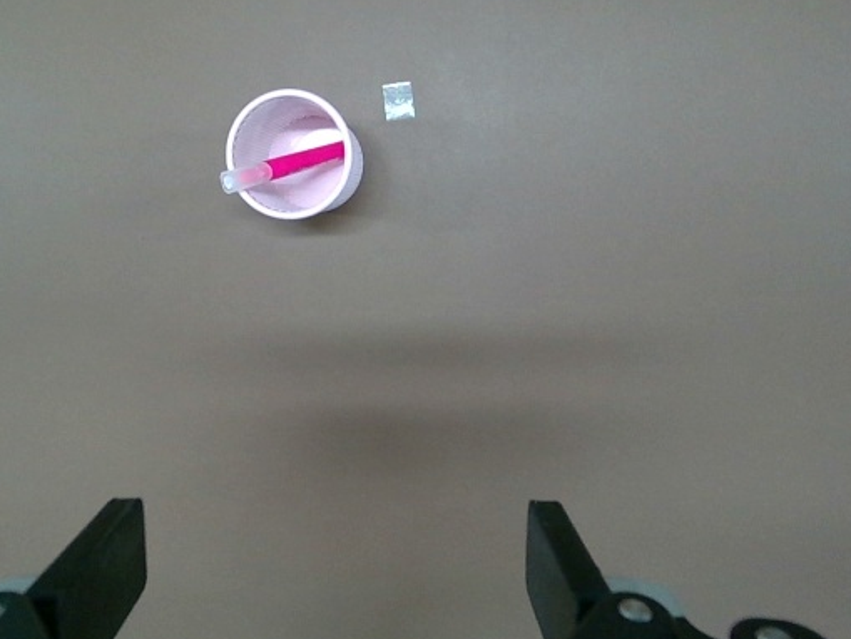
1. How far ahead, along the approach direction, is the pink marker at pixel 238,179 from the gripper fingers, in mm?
294
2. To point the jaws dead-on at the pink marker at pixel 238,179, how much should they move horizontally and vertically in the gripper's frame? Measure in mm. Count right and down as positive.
[-88, -99]
